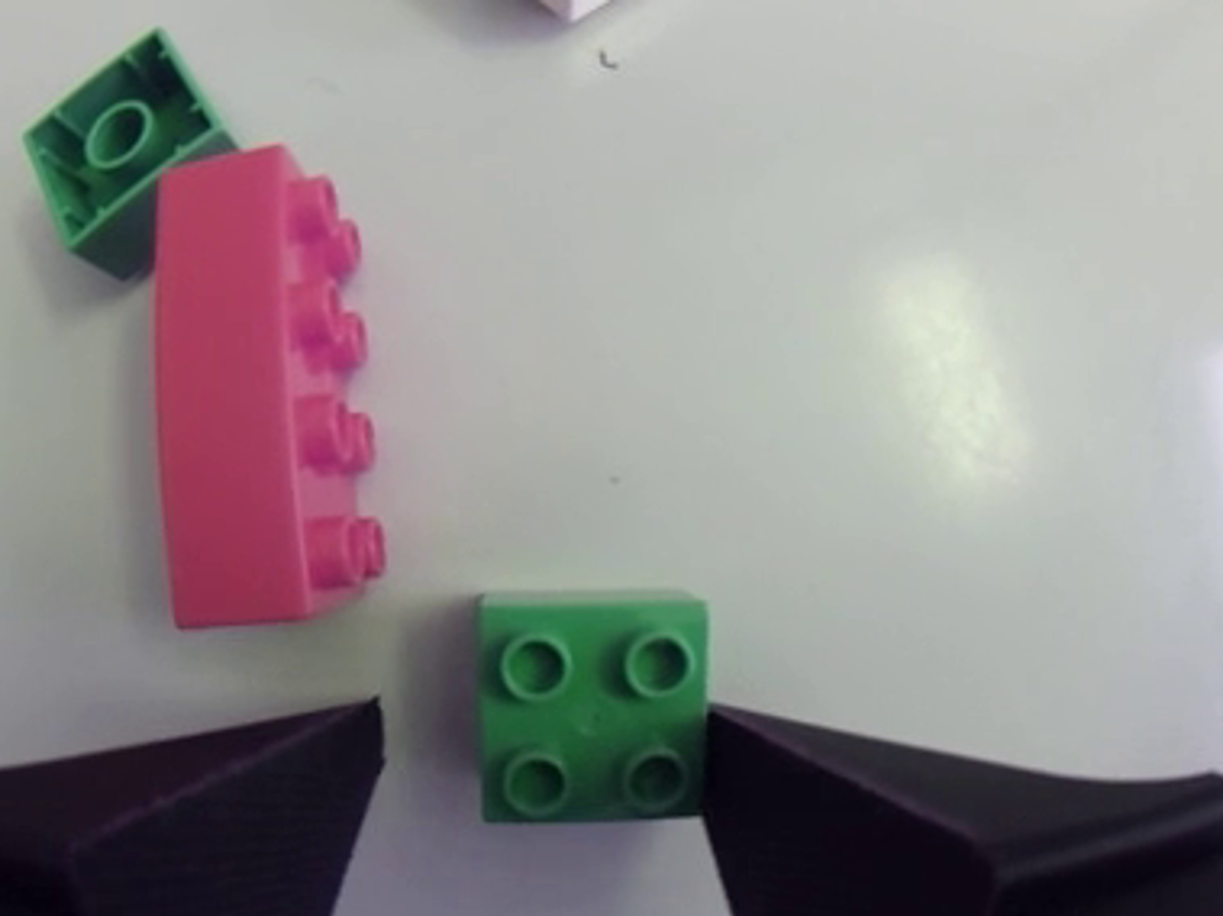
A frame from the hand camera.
**Consider two statements: the long pink brick at pixel (246, 395) is to the right of the small green four-stud brick at pixel (595, 701), and the long pink brick at pixel (246, 395) is to the left of the small green four-stud brick at pixel (595, 701). Which statement holds, the first claim or the second claim?**
the second claim

**To narrow the gap between the small green one-stud brick at pixel (127, 146) and the small green four-stud brick at pixel (595, 701) by nudging only the small green four-stud brick at pixel (595, 701), which side of the small green four-stud brick at pixel (595, 701) do you touch, right or left, in the camera's view?**
right

**Which direction, right or left, would you tug the small green one-stud brick at pixel (127, 146) to get it farther from the middle of the image?**
left

**To centre the long pink brick at pixel (246, 395) in a zoomed-in view, which direction should the view window pan, right or left?**
left

